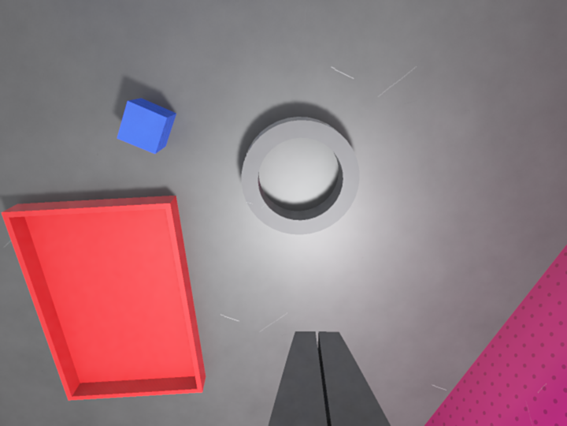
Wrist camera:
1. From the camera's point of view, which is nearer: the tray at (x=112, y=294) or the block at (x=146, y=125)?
block
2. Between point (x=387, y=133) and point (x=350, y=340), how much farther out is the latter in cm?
8.6
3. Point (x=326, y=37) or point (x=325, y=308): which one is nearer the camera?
point (x=326, y=37)
